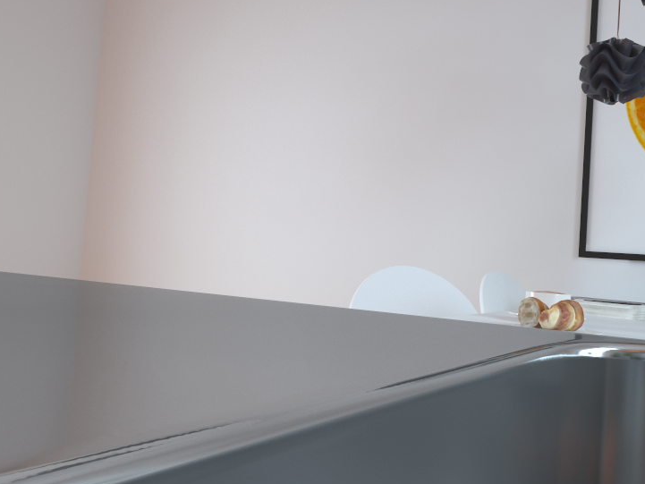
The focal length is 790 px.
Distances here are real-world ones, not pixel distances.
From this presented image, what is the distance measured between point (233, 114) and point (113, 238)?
2.72 ft

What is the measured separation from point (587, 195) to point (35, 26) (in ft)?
7.88

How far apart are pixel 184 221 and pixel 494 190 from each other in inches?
54.3

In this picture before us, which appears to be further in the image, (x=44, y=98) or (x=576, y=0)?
(x=44, y=98)

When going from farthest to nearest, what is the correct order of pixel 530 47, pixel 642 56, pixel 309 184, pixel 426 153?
pixel 309 184, pixel 426 153, pixel 530 47, pixel 642 56

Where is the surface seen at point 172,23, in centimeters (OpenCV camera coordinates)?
(-67, -97, 353)

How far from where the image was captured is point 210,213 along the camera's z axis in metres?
3.36

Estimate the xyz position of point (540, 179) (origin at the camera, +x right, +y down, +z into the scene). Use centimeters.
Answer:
(74, -21, 265)

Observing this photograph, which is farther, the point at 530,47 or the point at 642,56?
the point at 530,47

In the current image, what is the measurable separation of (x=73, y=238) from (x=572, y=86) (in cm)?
230

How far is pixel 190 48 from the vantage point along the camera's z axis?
346 centimetres

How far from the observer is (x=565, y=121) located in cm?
262

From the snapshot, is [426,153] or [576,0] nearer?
[576,0]

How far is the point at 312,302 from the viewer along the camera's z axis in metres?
3.08

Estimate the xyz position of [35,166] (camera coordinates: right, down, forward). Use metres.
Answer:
(-1.24, -0.33, 3.47)

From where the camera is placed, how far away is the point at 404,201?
2902 millimetres

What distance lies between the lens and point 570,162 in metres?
2.60

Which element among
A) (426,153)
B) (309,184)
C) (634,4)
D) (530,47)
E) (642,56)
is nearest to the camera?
(642,56)

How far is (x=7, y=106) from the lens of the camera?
3332mm

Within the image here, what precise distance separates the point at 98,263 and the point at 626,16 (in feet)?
8.07

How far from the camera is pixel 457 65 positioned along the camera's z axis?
2822 millimetres

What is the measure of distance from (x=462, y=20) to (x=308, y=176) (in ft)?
2.75

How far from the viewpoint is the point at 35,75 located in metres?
3.44
